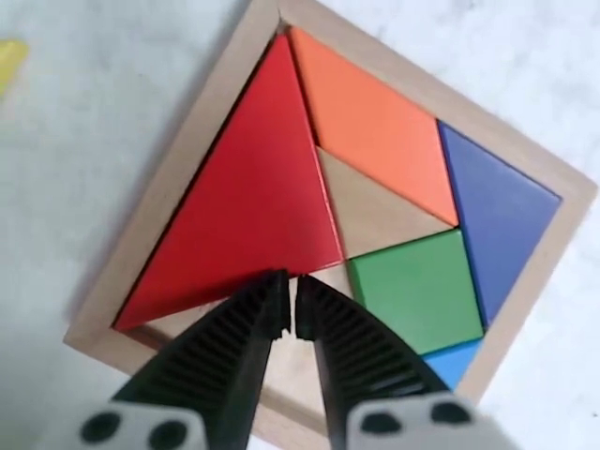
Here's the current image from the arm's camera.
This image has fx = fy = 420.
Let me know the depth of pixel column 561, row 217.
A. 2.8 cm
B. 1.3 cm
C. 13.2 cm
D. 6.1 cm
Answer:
C.
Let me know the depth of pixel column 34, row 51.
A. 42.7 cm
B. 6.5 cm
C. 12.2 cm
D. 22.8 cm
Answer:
C.
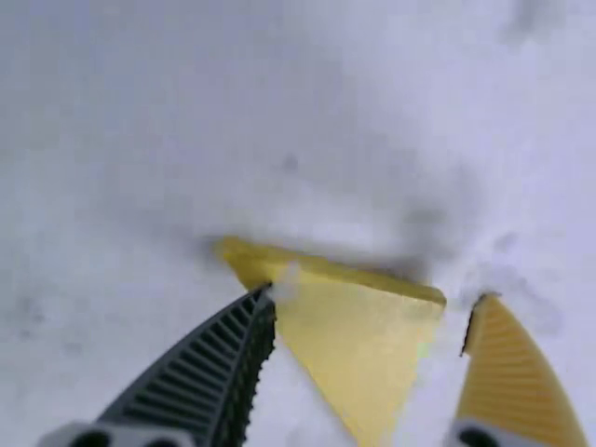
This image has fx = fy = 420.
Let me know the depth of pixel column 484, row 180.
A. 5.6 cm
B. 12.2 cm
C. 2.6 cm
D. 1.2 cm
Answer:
B.
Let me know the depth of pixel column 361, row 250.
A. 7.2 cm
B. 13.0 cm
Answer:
B.
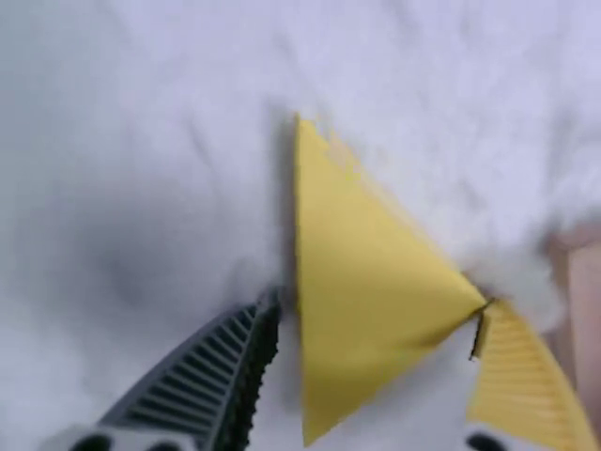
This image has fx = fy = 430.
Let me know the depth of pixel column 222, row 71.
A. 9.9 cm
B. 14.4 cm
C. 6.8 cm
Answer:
A.
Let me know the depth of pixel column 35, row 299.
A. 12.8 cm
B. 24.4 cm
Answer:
A.
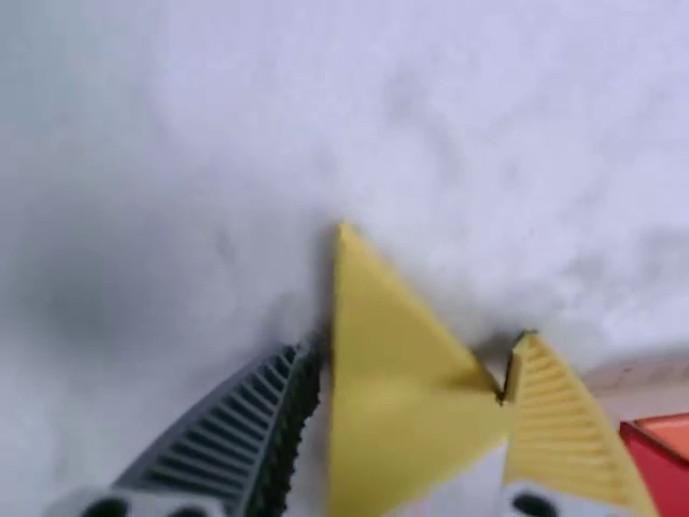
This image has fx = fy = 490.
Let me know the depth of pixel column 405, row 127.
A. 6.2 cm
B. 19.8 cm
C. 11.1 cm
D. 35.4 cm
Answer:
C.
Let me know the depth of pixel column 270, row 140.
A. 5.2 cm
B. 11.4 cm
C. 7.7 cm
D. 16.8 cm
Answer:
B.
